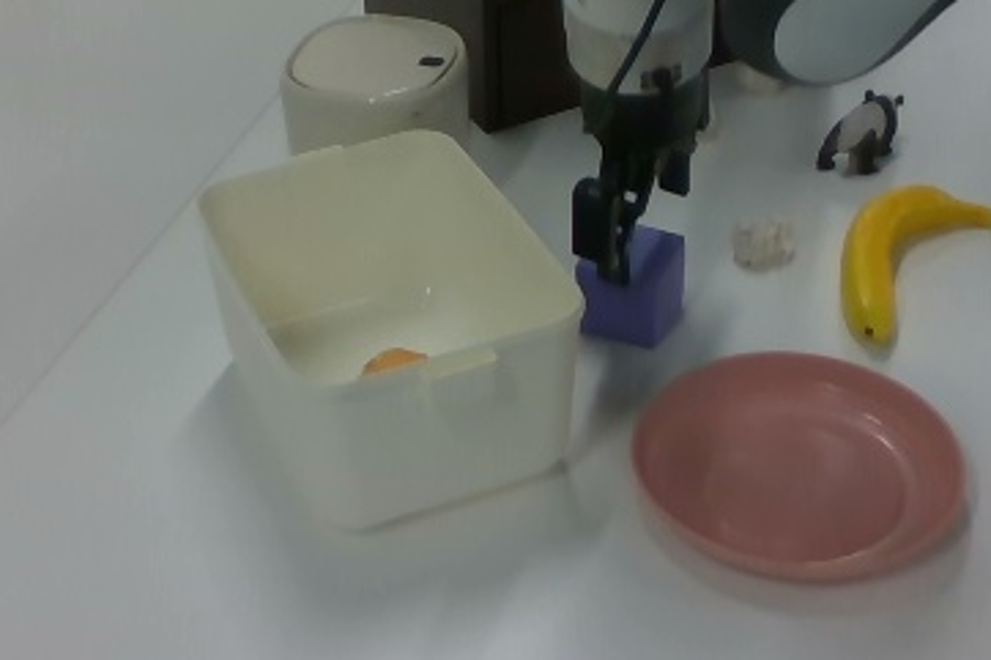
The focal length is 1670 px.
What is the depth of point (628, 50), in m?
0.963
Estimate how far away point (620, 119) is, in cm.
101.7
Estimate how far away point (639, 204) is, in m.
1.066
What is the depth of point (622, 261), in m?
1.096
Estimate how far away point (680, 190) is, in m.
1.161
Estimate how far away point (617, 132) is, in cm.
102.7
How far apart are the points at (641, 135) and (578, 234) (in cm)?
7.9
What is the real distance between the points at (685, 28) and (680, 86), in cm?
5.4
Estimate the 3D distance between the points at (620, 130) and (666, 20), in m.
0.095
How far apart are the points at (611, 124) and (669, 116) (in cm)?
3.5
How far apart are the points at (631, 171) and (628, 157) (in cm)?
1.1
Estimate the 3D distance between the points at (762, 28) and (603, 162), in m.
0.213
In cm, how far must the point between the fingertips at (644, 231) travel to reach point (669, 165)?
4.9
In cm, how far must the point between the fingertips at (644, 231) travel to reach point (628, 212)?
7.6
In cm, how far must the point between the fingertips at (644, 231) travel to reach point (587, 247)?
8.9
